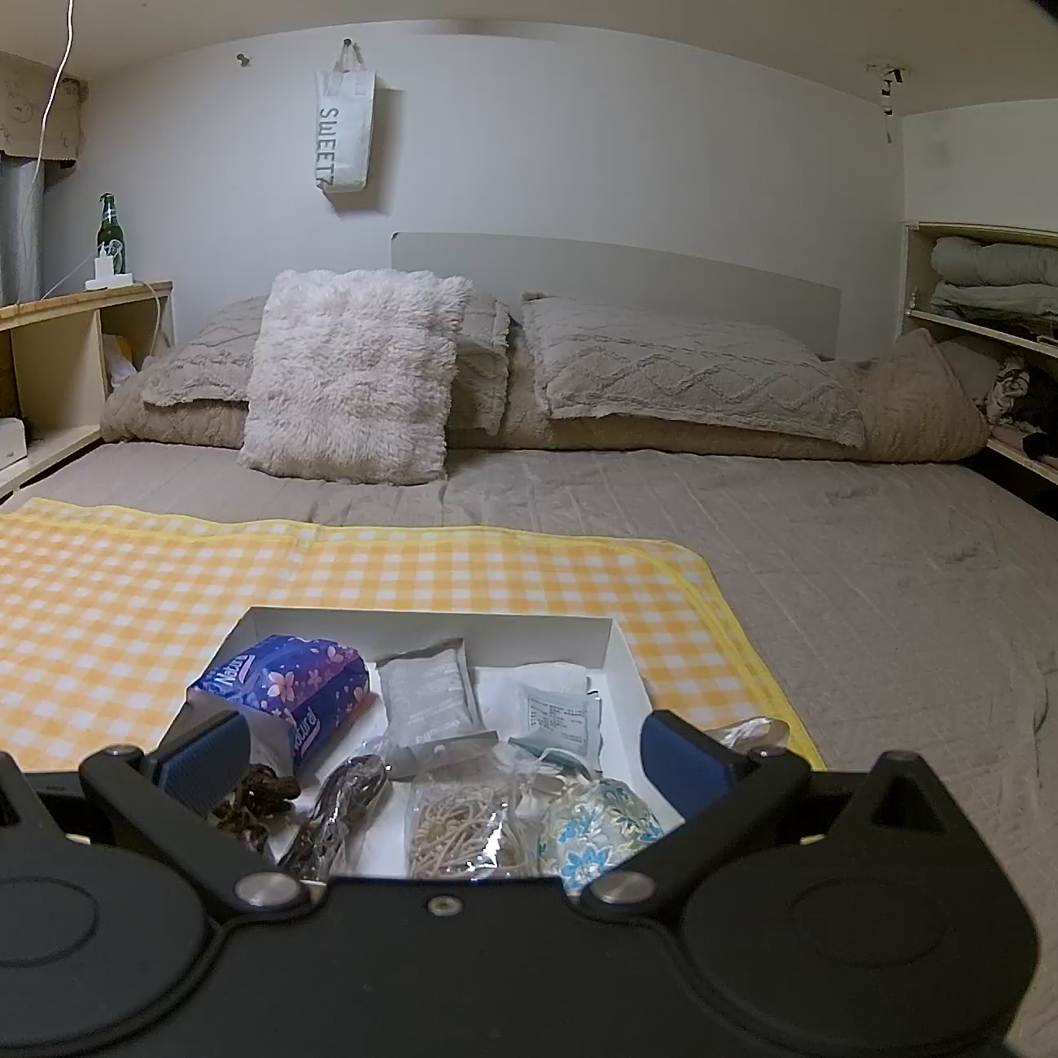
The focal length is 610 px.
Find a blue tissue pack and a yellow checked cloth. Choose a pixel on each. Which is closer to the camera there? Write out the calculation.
Blue tissue pack: at (295, 688), depth ~ 38.8 cm
Yellow checked cloth: at (86, 615), depth ~ 55.8 cm
Compare the depths: 38.8 < 55.8
Closer: blue tissue pack
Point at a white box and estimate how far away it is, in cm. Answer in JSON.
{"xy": [498, 640], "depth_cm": 50.4}
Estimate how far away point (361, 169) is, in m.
1.085
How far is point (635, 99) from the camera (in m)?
1.055
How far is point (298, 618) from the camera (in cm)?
50.6
